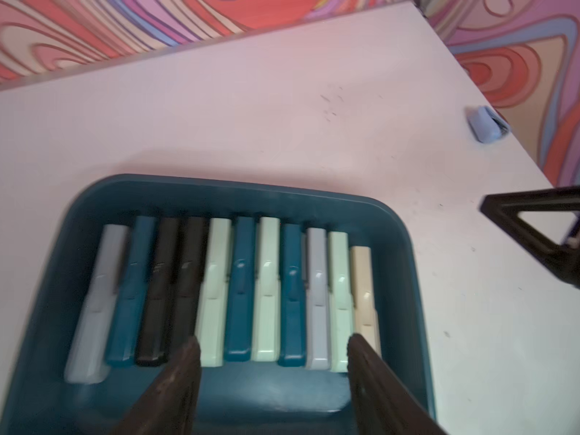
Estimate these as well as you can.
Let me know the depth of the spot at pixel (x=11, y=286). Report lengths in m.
0.239

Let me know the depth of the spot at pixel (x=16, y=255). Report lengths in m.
0.248

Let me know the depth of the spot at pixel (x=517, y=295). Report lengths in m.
0.365

